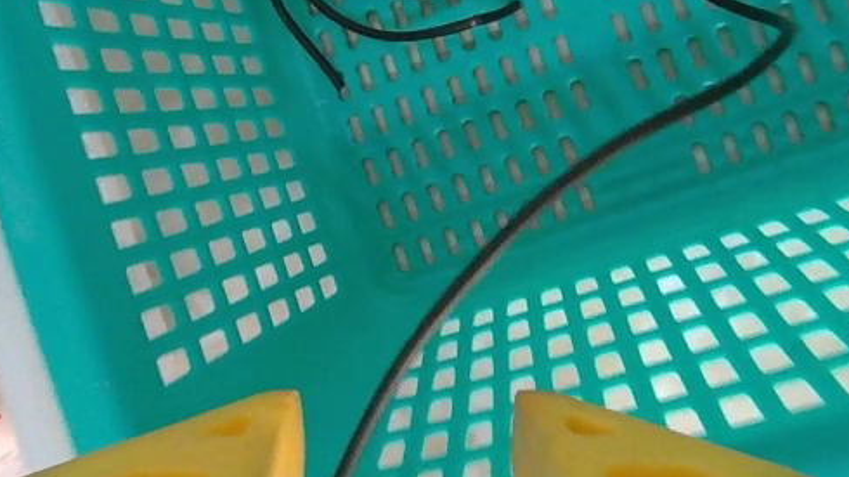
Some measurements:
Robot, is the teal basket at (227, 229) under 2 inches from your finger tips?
No
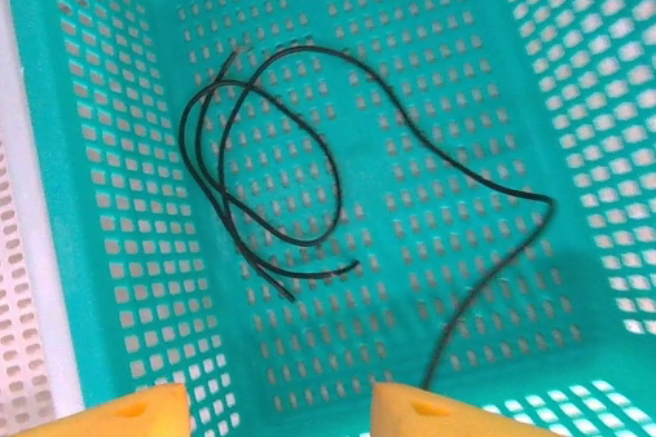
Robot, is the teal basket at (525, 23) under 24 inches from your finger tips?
Yes
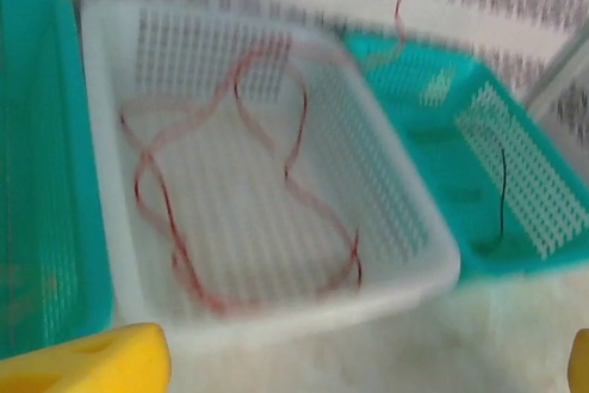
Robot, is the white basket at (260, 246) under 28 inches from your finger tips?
Yes
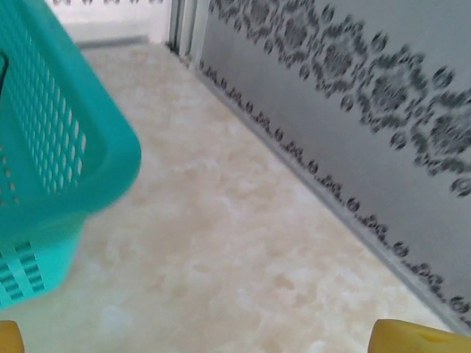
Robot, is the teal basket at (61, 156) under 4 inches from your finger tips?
No
